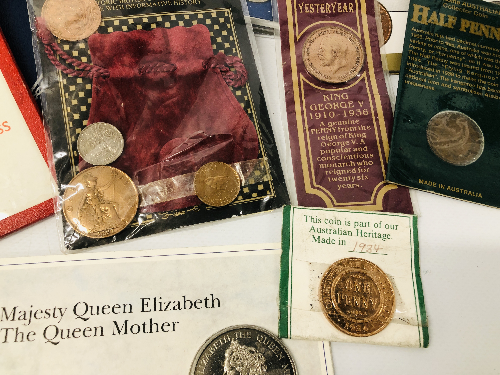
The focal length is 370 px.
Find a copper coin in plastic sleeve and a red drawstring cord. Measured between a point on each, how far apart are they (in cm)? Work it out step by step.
Copper coin in plastic sleeve: at (356, 297), depth ≈ 14.4 cm
Red drawstring cord: at (144, 68), depth ≈ 15.2 cm
Gap in the image plane ≈ 12.6 cm
Depth gap = 15.2 - 14.4 = 0.8 cm
Distance = sqrt(gap in the image plane^2 + depth gap^2) = sqrt(12.6^2 + 0.8^2) = 12.6 cm
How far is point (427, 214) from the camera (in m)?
0.157
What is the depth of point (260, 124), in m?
0.157
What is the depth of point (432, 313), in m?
0.148
